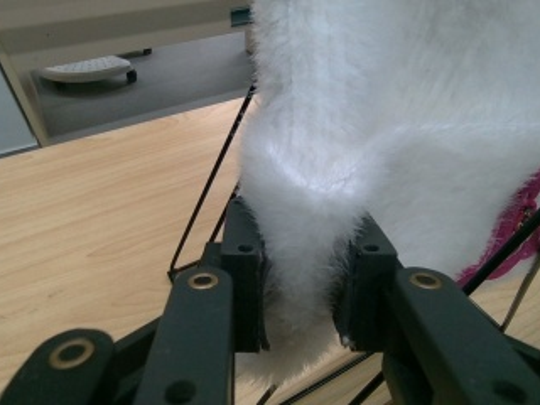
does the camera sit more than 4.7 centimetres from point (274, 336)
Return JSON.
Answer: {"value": true}
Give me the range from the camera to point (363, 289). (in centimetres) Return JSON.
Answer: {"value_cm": 7.7}
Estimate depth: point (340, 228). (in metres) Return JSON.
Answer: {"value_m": 0.086}
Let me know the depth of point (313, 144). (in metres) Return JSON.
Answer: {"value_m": 0.086}
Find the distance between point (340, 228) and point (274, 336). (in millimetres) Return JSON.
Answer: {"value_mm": 35}
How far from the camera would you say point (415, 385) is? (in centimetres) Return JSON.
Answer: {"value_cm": 6.4}
